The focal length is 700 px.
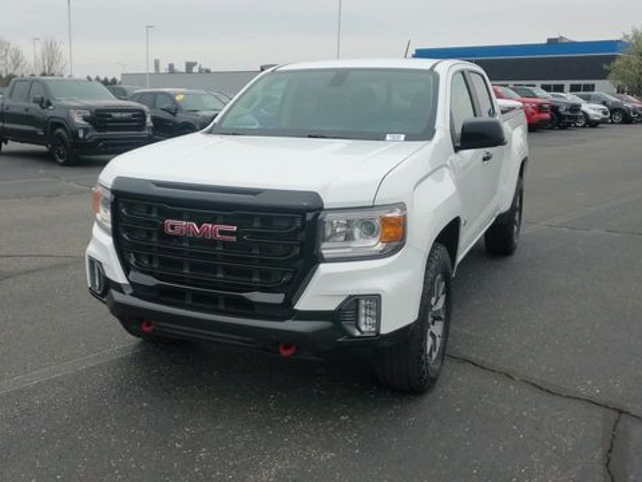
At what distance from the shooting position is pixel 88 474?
9.98ft

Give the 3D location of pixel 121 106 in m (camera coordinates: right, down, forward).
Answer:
(-4.16, -2.80, 14.41)

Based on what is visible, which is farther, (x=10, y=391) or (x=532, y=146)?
(x=532, y=146)

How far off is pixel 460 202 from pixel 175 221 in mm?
1875

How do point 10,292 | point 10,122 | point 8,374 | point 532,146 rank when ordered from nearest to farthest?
point 8,374, point 10,292, point 10,122, point 532,146

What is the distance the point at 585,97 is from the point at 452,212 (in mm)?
38380

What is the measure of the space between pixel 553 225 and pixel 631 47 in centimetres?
5380

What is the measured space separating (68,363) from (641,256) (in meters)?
5.83

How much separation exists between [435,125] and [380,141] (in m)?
0.38

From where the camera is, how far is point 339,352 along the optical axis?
130 inches

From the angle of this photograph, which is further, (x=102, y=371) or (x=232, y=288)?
(x=102, y=371)

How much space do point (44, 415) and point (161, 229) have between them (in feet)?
3.79

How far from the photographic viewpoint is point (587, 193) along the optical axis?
1212cm

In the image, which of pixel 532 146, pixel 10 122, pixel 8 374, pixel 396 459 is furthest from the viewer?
pixel 532 146

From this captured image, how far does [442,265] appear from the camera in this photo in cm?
385

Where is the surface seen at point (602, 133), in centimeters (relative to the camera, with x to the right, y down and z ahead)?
(1193, -457, 3062)

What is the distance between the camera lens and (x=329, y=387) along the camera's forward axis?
397 cm

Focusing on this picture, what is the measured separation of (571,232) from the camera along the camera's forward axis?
8662 mm

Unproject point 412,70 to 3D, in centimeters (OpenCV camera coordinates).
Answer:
(63, -118, 490)

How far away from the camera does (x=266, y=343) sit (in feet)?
10.7

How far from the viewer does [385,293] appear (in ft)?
10.6

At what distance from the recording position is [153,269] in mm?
3499
